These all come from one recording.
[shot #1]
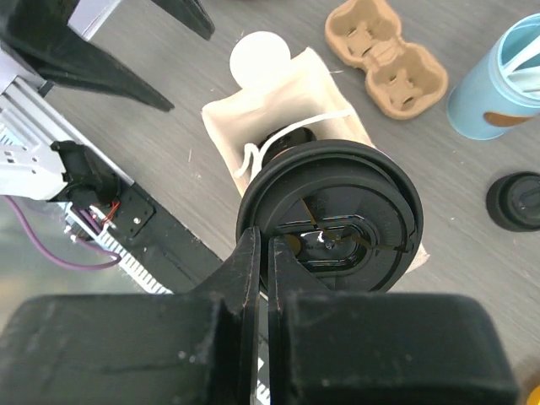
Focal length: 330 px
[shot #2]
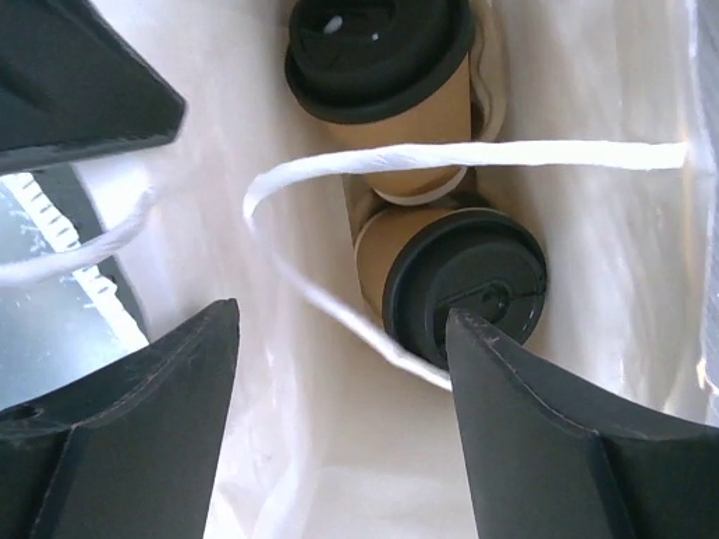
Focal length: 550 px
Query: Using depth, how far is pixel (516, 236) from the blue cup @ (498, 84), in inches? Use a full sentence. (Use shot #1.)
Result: A straight line from pixel (516, 236) to the blue cup @ (498, 84) would be 9.6 inches long.
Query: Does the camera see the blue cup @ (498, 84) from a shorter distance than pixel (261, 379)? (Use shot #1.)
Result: Yes.
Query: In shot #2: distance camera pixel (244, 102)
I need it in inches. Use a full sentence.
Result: Pixel (244, 102) appears at a camera distance of 7.6 inches.
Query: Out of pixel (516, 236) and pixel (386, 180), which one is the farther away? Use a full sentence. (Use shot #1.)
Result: Comparing pixel (516, 236) with pixel (386, 180), the object at greater depth is pixel (516, 236).
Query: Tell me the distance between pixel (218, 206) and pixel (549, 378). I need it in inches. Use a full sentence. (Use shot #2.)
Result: A straight line from pixel (218, 206) to pixel (549, 378) would be 4.4 inches long.
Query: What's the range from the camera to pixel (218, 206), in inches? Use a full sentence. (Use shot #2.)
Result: Along the camera's viewing axis, pixel (218, 206) is 6.6 inches out.
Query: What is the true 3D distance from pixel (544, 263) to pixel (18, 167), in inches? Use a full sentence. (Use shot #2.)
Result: The segment joining pixel (544, 263) and pixel (18, 167) has a length of 9.0 inches.
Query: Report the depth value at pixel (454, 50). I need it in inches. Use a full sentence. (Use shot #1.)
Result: The camera sees pixel (454, 50) at a depth of 21.4 inches.
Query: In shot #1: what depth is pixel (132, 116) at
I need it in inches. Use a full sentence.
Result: Pixel (132, 116) has a depth from the camera of 24.2 inches.
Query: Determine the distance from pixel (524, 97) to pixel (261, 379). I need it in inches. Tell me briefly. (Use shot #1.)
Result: Straight-line distance, pixel (524, 97) to pixel (261, 379): 20.8 inches.
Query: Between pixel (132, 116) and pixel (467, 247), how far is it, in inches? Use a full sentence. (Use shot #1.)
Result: Pixel (467, 247) and pixel (132, 116) sit about 24.3 inches from each other.
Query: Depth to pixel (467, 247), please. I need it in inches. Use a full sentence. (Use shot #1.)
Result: The distance between the camera and pixel (467, 247) comes out to 20.0 inches.
